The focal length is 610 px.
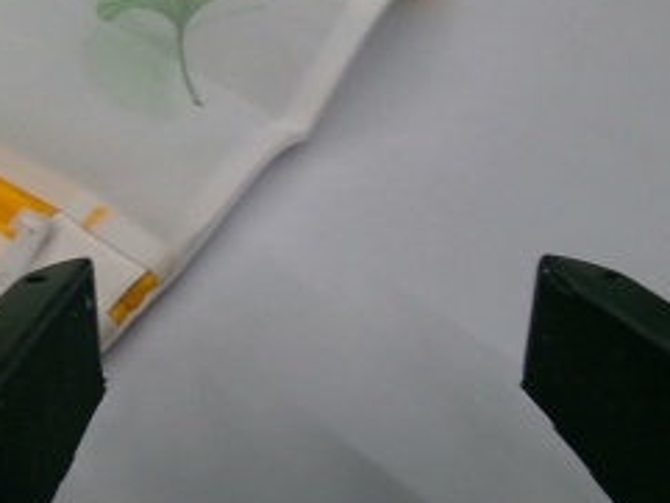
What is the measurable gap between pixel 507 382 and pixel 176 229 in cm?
9.5

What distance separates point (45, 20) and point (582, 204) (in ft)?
0.623

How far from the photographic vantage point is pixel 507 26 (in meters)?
0.266

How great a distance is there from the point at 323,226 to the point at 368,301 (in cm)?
2.7

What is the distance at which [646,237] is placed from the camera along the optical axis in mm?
208

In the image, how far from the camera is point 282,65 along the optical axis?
19.3 cm

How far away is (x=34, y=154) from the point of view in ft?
0.537

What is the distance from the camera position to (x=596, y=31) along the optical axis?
0.914 ft

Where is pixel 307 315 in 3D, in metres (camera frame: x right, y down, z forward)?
(-0.008, 0.017, 0.158)

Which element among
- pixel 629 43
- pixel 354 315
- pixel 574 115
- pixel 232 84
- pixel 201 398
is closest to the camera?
pixel 201 398

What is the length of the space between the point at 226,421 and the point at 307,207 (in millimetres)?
70

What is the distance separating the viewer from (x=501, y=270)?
184mm

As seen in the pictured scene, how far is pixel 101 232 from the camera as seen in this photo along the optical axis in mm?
151

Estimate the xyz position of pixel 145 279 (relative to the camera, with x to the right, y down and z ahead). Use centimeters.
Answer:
(-4.6, 0.7, 14.3)

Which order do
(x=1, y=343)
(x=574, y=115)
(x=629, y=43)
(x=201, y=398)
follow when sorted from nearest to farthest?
(x=1, y=343), (x=201, y=398), (x=574, y=115), (x=629, y=43)

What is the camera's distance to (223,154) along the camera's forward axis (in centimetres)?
17.6

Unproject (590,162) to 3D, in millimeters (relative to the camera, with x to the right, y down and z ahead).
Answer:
(89, -31, 224)

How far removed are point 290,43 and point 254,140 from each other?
3.9cm

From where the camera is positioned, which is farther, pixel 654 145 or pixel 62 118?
pixel 654 145

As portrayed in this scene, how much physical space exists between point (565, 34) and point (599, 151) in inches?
2.83

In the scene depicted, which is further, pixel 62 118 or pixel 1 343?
pixel 62 118

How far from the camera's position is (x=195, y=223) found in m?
0.160

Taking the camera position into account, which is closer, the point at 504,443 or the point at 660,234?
the point at 504,443
